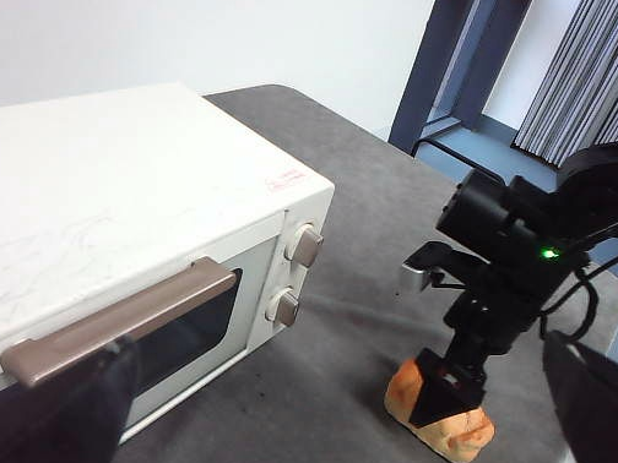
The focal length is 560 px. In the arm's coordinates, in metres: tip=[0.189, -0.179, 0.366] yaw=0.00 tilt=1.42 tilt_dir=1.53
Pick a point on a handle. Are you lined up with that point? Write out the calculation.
Handle: pixel (32, 361)
Where the gripper would land, going straight down: below the image
Error right in the image: about -0.124 m
Error up in the image: about 0.111 m
Image right, in the arm's axes = (cos(yaw), sin(yaw)) = (cos(0.00), sin(0.00)) = (1.000, 0.000)
Image up, in the arm's axes = (-sin(yaw), cos(yaw)) = (0.000, 1.000)
Move = error right * image right + error up * image up = -0.124 * (1.000, 0.000) + 0.111 * (0.000, 1.000) = (-0.124, 0.111) m
New position = tip + move = (0.189, -0.179) + (-0.124, 0.111) = (0.065, -0.068) m
Distance to move = sqrt((-0.124)^2 + 0.111^2) = 0.166 m
Lined up (within 0.02 m)? 0.166 >= 0.02, so no
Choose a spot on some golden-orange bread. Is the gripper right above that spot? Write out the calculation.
Golden-orange bread: pixel (457, 436)
Where the gripper would land, going straight down: below the image
Error right in the image: about 0.177 m
Error up in the image: about 0.253 m
Image right, in the arm's axes = (cos(yaw), sin(yaw)) = (cos(0.00), sin(0.00)) = (1.000, 0.000)
Image up, in the arm's axes = (-sin(yaw), cos(yaw)) = (0.000, 1.000)
Move = error right * image right + error up * image up = 0.177 * (1.000, 0.000) + 0.253 * (0.000, 1.000) = (0.177, 0.253) m
New position = tip + move = (0.189, -0.179) + (0.177, 0.253) = (0.366, 0.074) m
Distance to move = sqrt(0.177^2 + 0.253^2) = 0.309 m
Lined up (within 0.02 m)? 0.309 >= 0.02, so no
